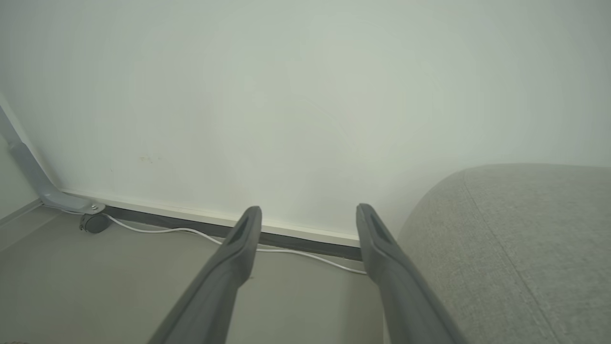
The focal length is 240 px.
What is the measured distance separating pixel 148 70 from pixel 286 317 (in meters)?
0.538

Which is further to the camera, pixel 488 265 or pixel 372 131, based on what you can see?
pixel 372 131

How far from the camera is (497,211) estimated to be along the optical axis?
0.189 metres

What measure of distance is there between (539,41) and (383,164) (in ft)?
0.866

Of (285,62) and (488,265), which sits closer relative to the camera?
(488,265)

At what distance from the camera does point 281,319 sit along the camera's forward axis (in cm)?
45.3

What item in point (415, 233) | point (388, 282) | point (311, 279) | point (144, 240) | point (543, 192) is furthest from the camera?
point (144, 240)

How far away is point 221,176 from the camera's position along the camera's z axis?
539 mm

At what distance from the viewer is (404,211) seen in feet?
1.591

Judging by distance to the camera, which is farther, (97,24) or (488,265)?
(97,24)

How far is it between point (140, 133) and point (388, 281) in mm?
615

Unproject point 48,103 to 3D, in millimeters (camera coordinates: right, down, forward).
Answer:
(-606, -205, 528)

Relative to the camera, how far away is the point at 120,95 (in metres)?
0.478

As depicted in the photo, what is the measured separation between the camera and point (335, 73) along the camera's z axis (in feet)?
1.217

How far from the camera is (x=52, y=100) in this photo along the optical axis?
1.711ft

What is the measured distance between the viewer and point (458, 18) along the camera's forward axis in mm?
300

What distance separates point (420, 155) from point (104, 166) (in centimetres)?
75.3

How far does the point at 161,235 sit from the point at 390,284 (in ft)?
2.338

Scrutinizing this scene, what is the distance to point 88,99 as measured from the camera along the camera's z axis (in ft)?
1.640

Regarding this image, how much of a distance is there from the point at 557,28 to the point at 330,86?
30.2cm

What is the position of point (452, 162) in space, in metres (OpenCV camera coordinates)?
(0.256, -0.048, 0.409)

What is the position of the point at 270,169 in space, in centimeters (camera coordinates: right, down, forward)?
(-7.4, -4.5, 49.9)

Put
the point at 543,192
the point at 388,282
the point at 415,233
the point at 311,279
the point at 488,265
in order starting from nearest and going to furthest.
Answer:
the point at 388,282 → the point at 488,265 → the point at 543,192 → the point at 415,233 → the point at 311,279
